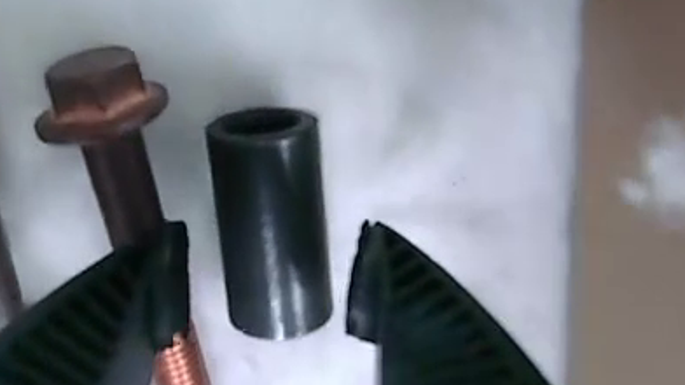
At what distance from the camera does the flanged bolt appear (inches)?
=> Roughly 5 inches.
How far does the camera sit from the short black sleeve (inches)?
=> 5 inches from the camera.
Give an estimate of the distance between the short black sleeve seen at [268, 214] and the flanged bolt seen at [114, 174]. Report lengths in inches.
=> Looks like 1 inch.
